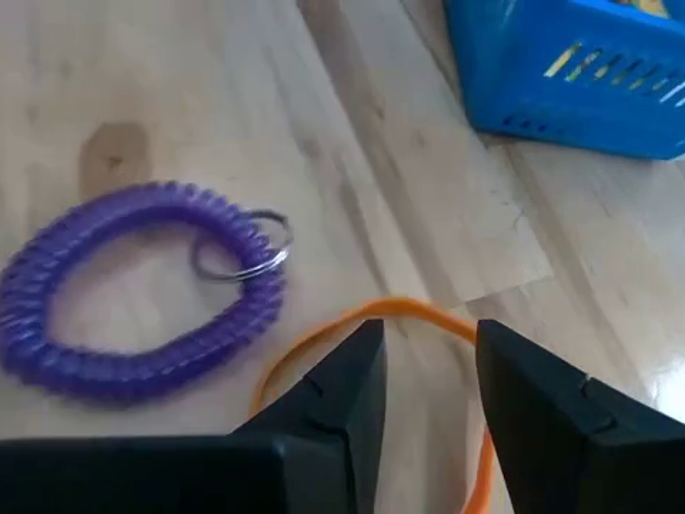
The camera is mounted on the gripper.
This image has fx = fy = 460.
Operator: depth from camera for pixel (266, 286)
Give it in centimeters. Just the number.
Robot: 10.5
Operator: depth from camera for pixel (374, 240)
Give it in centimeters. Just the number.
Robot: 12.6
Operator: depth from camera for pixel (73, 316)
Give it in centimeters. Just the number.
Robot: 10.2
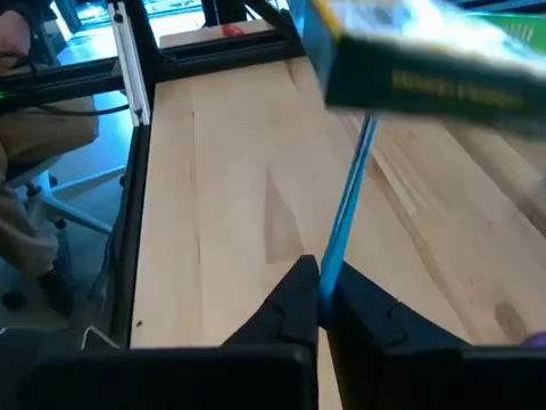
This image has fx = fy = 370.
Operator: depth from camera for pixel (0, 120)
Give it in centimeters. Just the number.
Robot: 94.0
Operator: depth from camera for pixel (396, 205)
Give it in centimeters. Just the number.
Robot: 31.4
Operator: depth from camera for the yellow box located at (448, 68)
Give it in centimeters. Just the number.
Robot: 4.5
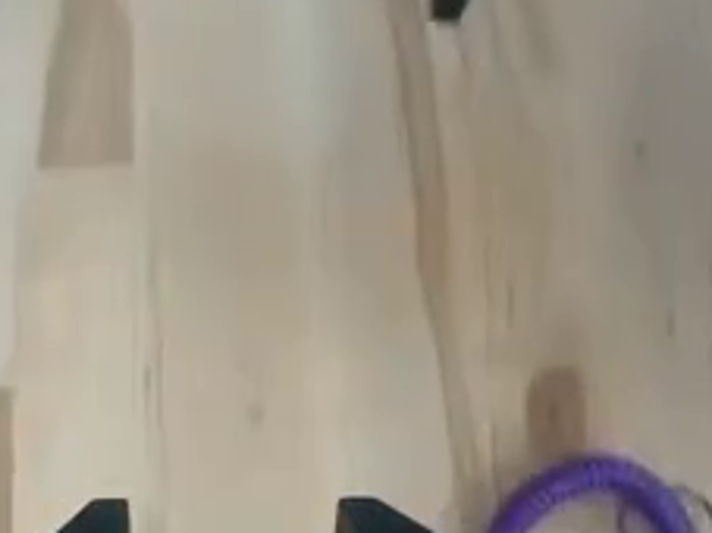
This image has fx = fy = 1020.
Operator: depth from camera for pixel (39, 170)
Give it in centimeters. Just the number.
Robot: 31.3
Operator: depth from camera for pixel (7, 305)
Give it in centimeters. Just the number.
Robot: 29.6
Operator: depth from camera for pixel (421, 252)
Give it in centimeters. Just the number.
Robot: 31.1
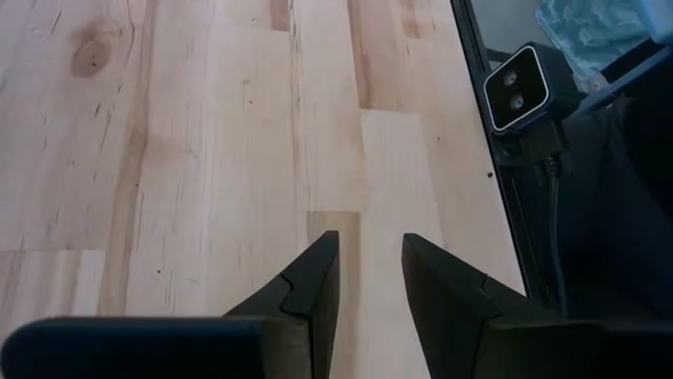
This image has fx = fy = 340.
Operator: depth from camera for the bench located at (189, 158)
Give it in centimeters. Just the number.
Robot: 18.0
Operator: depth from camera for pixel (79, 299)
Give it in centimeters. Just the number.
Robot: 14.5
Operator: depth from camera for pixel (311, 112)
Give it in centimeters. Just the number.
Robot: 21.1
